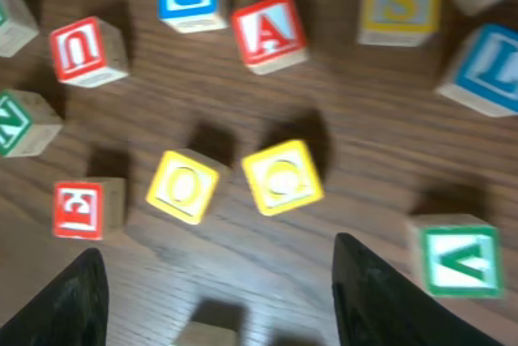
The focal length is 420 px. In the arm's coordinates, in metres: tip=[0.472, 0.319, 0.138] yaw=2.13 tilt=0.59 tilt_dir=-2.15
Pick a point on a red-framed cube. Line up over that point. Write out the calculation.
Red-framed cube: at (268, 21)
Where the gripper would land: (278, 213)
Gap right in the picture ≈ 0.001 m
Gap up in the picture ≈ 0.095 m
Picture right, in the arm's axes = (cos(yaw), sin(yaw)) = (cos(2.13), sin(2.13)) = (-0.531, 0.848)
Picture up, in the arm's axes = (-sin(yaw), cos(yaw)) = (-0.848, -0.531)
Move = gap right · picture right + gap up · picture up = 0.001 · (-0.531, 0.848) + 0.095 · (-0.848, -0.531) = (-0.081, -0.050) m
New position = tip + move = (0.472, 0.319) + (-0.081, -0.050) = (0.391, 0.269) m
Length of the move = √((-0.081)² + (-0.050)²) = 0.095 m
Lined up already (within 0.02 m)? 0.095 ≥ 0.02, so no
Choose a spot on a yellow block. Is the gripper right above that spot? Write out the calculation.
Yellow block: at (279, 169)
Where the gripper would land: (278, 213)
Gap right in the picture ≈ 0.005 m
Gap up in the picture ≈ 0.024 m
Picture right, in the arm's axes = (cos(yaw), sin(yaw)) = (cos(2.13), sin(2.13)) = (-0.531, 0.848)
Picture up, in the arm's axes = (-sin(yaw), cos(yaw)) = (-0.848, -0.531)
Move = gap right · picture right + gap up · picture up = 0.005 · (-0.531, 0.848) + 0.024 · (-0.848, -0.531) = (-0.023, -0.009) m
New position = tip + move = (0.472, 0.319) + (-0.023, -0.009) = (0.449, 0.310) m
Length of the move = √((-0.023)² + (-0.009)²) = 0.025 m
Lined up (within 0.02 m)? 0.025 ≥ 0.02, so no
